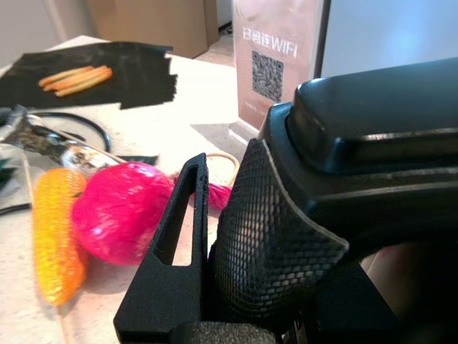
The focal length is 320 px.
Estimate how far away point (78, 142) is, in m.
0.355
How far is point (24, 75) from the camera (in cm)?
56.8
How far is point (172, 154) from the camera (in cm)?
37.6
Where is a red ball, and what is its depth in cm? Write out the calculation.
Location: (121, 202)
Opposite edges: (97, 256), (138, 163)
Size in pixels = sqrt((138 - 97)^2 + (256 - 163)^2) = 102 px
Physical size: about 7.4 cm
Distance = focal length * physical size / size in pixels = 320 * 7.4 / 102 = 23.2 cm
